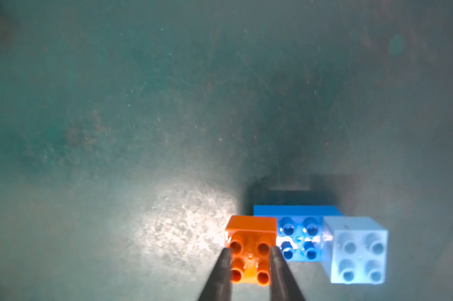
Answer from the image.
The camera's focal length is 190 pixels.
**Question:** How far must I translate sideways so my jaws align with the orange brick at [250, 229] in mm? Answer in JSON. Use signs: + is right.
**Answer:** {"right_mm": 4}

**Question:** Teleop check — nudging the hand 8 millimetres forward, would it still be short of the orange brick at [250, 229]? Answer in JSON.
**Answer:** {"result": true}

